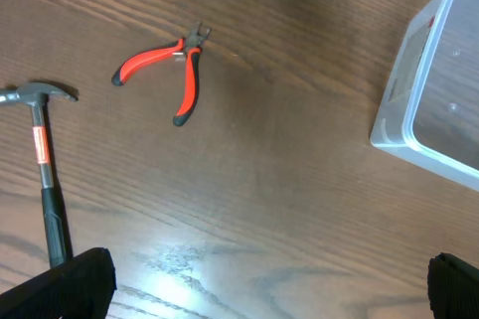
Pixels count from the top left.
(1) If someone behind the camera can't find the pliers seen at (185,46), should I say check to the left or right of the hammer seen at (33,93)?
Solution: right
(2) Horizontally speaking, is the pliers seen at (185,46) between the hammer seen at (33,93) and the left edge of the image?
Solution: no
